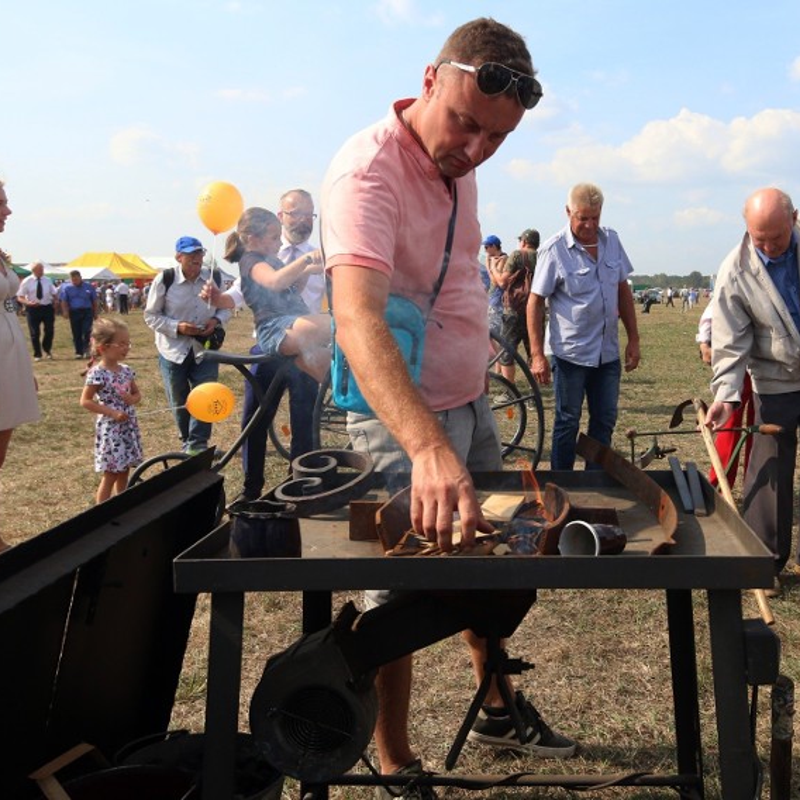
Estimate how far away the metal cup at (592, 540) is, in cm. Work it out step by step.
Opposite edges: (558, 539), (626, 539)
Physical size ≈ 14.0 cm
Apparent size = 626 - 558 = 68 px
Focal length ≈ 870 px
Distance = focal length × physical size / apparent size = 870 × 14.0 / 68 = 179.1 cm
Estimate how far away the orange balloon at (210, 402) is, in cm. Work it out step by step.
Opposite edges: (185, 402), (235, 402)
Physical size ≈ 31.7 cm
Apparent size = 235 - 185 = 50 px
Distance = focal length × physical size / apparent size = 870 × 31.7 / 50 = 551.6 cm
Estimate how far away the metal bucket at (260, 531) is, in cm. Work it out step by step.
Opposite edges: (229, 528), (299, 528)
Physical size ≈ 13.6 cm
Apparent size = 299 - 229 = 70 px
Distance = focal length × physical size / apparent size = 870 × 13.6 / 70 = 169.0 cm
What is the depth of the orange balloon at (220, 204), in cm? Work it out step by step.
Opposite edges: (218, 180), (218, 235)
Physical size ≈ 31.4 cm
Apparent size = 235 - 180 = 55 px
Distance = focal length × physical size / apparent size = 870 × 31.4 / 55 = 496.7 cm
